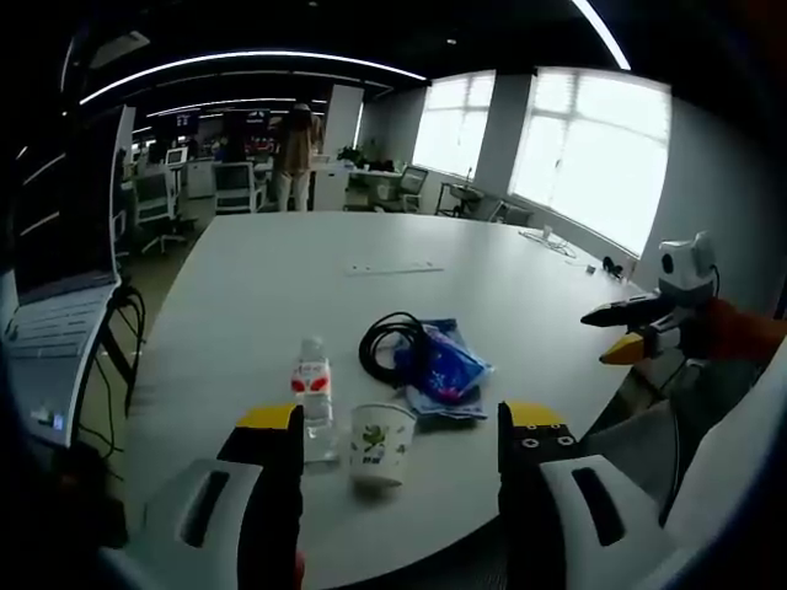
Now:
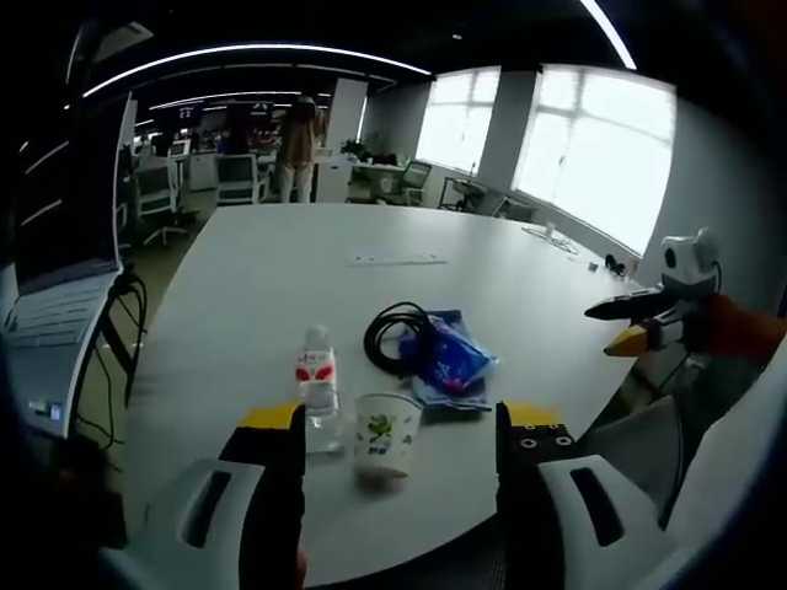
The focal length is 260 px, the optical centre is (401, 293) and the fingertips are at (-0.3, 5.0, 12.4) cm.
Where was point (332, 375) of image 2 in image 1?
[327, 386]
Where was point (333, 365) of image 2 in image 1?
[328, 376]
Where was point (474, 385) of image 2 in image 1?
[469, 393]
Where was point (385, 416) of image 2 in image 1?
[379, 426]
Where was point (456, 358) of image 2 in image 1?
[451, 367]
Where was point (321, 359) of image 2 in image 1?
[316, 370]
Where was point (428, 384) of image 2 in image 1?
[423, 393]
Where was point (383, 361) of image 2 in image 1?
[377, 371]
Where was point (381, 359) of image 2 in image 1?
[376, 369]
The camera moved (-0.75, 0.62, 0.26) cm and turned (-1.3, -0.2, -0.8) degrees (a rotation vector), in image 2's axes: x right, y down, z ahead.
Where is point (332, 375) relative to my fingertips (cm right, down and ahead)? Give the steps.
In image 1: (327, 386)
Lens distortion: small
Without the rotation = (327, 386) rotated by (1.3, 0.2, 0.8) degrees = (327, 378)
Parallax in x = 327 − 332 = -5 px, too small to triangulate
Depth by eye ≈ 27.1 cm
Right of the camera ≈ -7.6 cm
Down from the camera ≈ 9.1 cm
Offset = (right, down, depth) − fingertips = (-7.6, 9.1, 27.1) − (-0.3, 5.0, 12.4) = (-7.3, 4.1, 14.7) cm
If I closed now, would that point be between the fingertips? no
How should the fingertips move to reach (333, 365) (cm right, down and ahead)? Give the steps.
In image 1: (328, 376)
Lens distortion: small
Without the rotation = (328, 376) rotated by (1.3, 0.2, 0.8) degrees = (328, 368)
Parallax in x = 328 − 333 = -5 px, too small to triangulate
Depth by eye ≈ 28.6 cm
Right of the camera ≈ -7.8 cm
Down from the camera ≈ 8.4 cm
Offset = (right, down, depth) − fingertips = (-7.8, 8.4, 28.6) − (-0.3, 5.0, 12.4) = (-7.5, 3.4, 16.2) cm
If I closed now, would that point be between the fingertips? no
